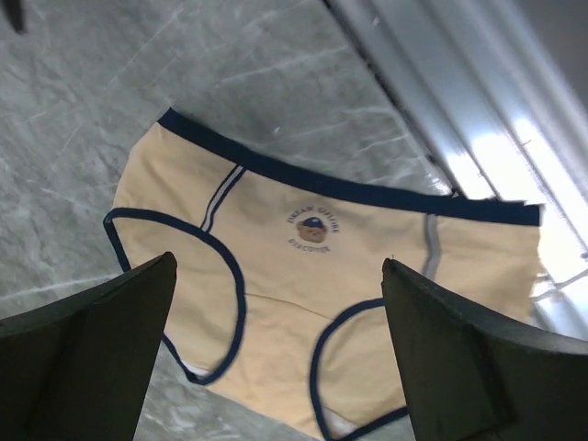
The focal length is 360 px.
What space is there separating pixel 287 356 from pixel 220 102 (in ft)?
0.671

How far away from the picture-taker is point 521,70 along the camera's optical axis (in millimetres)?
234

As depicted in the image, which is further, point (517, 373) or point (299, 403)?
point (299, 403)

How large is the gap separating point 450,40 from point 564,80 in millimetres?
77

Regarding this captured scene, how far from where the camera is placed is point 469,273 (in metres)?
0.258

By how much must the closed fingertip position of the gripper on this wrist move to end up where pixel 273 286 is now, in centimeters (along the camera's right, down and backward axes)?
(-0.9, 3.2, -13.3)

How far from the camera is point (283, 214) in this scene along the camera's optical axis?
0.273m

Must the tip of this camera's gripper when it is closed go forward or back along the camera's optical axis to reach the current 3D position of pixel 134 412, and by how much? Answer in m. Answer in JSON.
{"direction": "back", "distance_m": 0.036}

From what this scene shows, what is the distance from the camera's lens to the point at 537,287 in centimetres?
25.4

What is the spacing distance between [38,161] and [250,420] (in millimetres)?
282

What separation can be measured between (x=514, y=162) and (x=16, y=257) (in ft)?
1.340

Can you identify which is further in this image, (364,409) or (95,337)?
(364,409)

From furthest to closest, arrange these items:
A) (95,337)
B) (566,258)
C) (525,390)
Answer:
(566,258)
(95,337)
(525,390)

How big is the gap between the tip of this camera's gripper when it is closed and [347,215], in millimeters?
128

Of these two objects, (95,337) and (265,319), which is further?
(265,319)

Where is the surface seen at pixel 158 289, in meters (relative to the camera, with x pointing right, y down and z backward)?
(-0.049, 0.024, -0.130)

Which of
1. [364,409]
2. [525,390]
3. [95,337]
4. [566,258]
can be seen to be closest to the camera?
[525,390]

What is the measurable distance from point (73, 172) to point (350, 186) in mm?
225

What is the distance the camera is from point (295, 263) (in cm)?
27.7

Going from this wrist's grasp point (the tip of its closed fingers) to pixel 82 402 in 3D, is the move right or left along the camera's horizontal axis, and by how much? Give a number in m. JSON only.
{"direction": "left", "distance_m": 0.045}

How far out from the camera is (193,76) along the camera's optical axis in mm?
267

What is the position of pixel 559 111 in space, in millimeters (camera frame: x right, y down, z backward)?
(176, -73, -234)

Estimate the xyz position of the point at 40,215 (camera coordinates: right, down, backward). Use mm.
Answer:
(-215, -6, -304)

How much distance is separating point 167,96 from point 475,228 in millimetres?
247

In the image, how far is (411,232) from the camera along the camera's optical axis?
0.261 meters

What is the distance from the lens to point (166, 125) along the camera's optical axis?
0.274m

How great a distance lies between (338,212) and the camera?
0.875 feet
